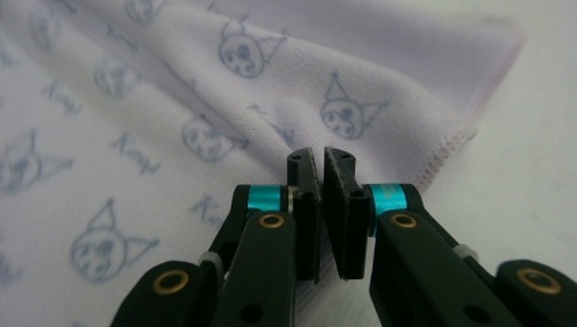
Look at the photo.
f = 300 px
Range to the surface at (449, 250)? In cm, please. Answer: 5.7 cm
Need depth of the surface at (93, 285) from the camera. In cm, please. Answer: 8.7 cm
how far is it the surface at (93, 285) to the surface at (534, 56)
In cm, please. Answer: 23.5 cm
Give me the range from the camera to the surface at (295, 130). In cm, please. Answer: 11.3 cm
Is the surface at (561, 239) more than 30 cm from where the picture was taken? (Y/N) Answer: N
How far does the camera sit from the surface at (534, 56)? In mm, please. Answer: 168 mm
